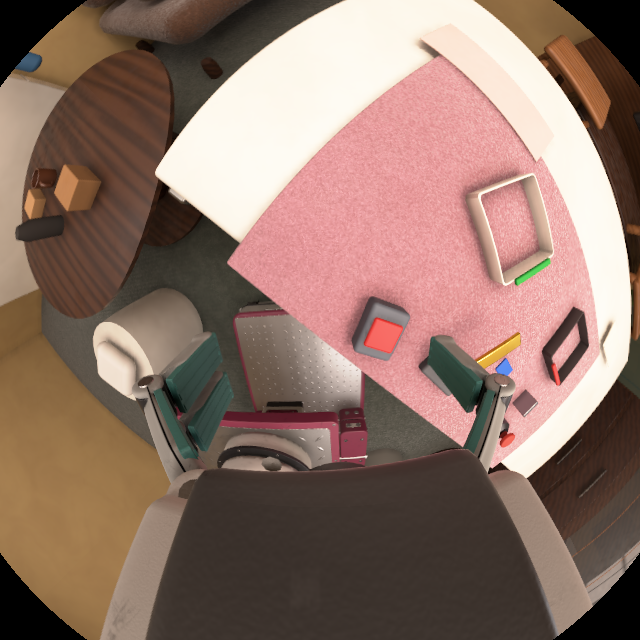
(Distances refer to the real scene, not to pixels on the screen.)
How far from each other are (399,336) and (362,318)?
0.060 metres

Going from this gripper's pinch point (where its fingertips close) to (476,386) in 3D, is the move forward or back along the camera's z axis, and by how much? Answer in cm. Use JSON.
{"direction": "back", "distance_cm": 4.8}

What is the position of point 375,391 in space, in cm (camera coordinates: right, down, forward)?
(32.4, 41.8, 132.6)

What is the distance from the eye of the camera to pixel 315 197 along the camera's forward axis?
291 millimetres

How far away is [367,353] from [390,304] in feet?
0.255

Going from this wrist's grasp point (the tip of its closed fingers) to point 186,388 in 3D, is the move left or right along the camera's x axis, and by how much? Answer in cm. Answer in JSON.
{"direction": "left", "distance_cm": 6.1}

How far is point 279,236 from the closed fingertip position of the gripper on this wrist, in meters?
0.234

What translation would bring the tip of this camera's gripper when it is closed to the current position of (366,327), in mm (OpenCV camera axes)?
(60, -12, 191)

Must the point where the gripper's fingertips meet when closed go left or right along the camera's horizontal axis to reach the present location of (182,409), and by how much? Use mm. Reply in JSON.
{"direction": "left", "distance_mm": 62}

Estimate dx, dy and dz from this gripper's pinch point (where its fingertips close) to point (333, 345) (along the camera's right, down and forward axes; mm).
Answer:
(17, 17, 239)

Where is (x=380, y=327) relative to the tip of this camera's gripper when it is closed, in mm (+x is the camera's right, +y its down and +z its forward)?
(77, -12, 182)

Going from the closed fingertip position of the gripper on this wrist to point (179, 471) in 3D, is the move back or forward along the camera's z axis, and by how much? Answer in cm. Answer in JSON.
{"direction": "back", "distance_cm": 8.5}

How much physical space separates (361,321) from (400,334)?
6.0 cm

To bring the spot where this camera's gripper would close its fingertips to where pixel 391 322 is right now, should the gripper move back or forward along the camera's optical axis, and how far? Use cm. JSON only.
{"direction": "forward", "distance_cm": 18.2}

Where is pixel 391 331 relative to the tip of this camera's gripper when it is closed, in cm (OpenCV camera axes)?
(9.3, -0.7, 18.4)

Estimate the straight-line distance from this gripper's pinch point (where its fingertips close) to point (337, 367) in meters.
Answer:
0.877

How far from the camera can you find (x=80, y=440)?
109.7cm

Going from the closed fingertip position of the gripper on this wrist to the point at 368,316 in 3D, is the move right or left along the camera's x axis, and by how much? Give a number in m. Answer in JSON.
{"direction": "right", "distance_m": 0.062}

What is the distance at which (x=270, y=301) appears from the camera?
1.135 m

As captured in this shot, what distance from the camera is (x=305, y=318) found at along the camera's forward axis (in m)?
0.354
